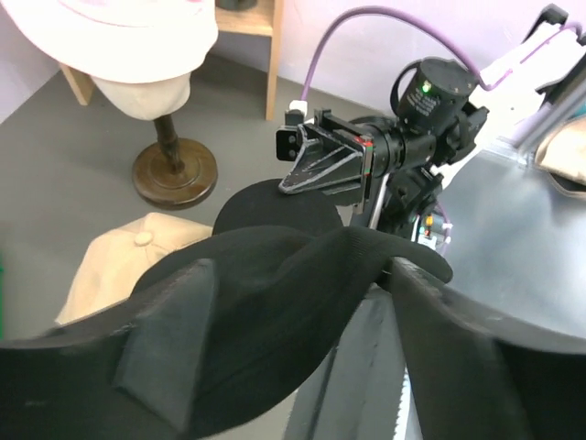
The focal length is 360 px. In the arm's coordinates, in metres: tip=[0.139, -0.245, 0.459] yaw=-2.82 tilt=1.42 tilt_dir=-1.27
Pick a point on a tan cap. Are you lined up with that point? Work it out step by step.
Tan cap: pixel (116, 258)
Going straight down, the gripper lands at: (298, 271)
Offset right in the image ≈ -0.150 m
Offset up in the image ≈ 0.076 m
Image right, in the arm's axes = (cos(yaw), sin(yaw)) = (cos(-2.82), sin(-2.82)) = (-0.949, -0.316)
Image up, in the arm's axes = (-sin(yaw), cos(yaw)) = (0.316, -0.949)
Move = offset right × image right + offset up × image up = -0.150 × (-0.949, -0.316) + 0.076 × (0.316, -0.949) = (0.166, -0.025) m
Target = tip + move = (0.139, -0.245) + (0.166, -0.025) = (0.305, -0.270) m
Length of the move = √(0.166² + (-0.025)²) = 0.168 m
Lined up (within 0.02 m)? 0.168 ≥ 0.02, so no
